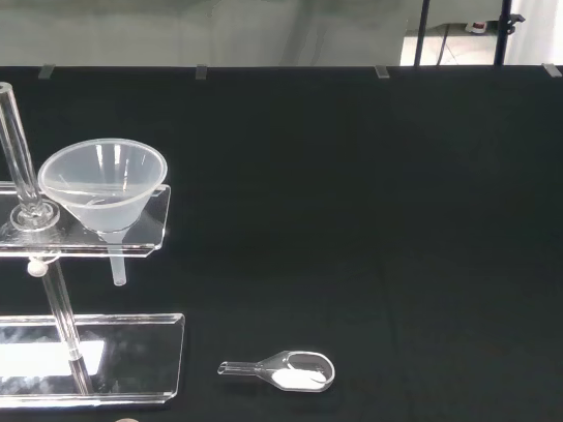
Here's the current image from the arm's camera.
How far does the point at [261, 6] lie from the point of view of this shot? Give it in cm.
113.7
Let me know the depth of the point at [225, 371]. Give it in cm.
58.9
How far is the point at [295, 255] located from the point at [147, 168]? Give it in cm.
26.9
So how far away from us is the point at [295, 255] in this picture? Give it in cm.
71.2
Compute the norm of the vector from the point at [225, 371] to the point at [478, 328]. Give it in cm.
25.7
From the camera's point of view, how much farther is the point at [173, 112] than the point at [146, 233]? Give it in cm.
46.9
